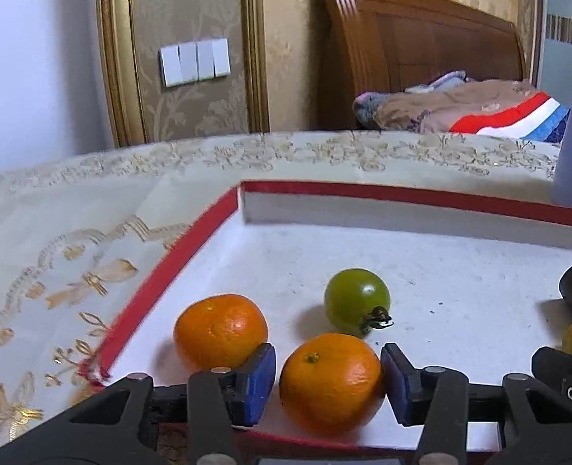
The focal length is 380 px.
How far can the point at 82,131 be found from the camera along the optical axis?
77.0 centimetres

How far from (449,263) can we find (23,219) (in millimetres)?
432

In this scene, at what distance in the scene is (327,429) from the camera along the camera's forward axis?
0.385 feet

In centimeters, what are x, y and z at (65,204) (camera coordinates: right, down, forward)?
(-25.1, -3.5, 37.8)

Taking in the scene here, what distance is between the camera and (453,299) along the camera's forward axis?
20.9cm

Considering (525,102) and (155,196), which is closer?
(155,196)

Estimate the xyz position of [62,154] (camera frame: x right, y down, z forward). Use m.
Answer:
(-0.519, -0.186, 0.754)

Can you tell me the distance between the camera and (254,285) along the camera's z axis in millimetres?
236

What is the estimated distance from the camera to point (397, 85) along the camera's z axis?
3.841 feet

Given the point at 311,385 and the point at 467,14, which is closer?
the point at 311,385

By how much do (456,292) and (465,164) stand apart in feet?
0.817

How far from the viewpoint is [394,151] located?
44.0 centimetres

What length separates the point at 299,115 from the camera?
110.5 centimetres

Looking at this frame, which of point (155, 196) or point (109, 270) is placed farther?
point (155, 196)

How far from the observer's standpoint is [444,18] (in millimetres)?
1315

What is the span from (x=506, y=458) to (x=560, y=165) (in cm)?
37.3

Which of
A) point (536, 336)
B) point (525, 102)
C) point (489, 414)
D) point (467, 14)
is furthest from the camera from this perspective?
point (467, 14)

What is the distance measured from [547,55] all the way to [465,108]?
8.650 ft

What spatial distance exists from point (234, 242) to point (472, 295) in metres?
0.169

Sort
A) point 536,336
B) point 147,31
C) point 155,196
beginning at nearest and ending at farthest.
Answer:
point 536,336 → point 155,196 → point 147,31

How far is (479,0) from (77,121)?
1997 millimetres

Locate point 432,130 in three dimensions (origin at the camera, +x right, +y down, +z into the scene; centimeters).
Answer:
(36.1, -26.2, 88.0)

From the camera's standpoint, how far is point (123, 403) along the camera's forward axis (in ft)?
0.282
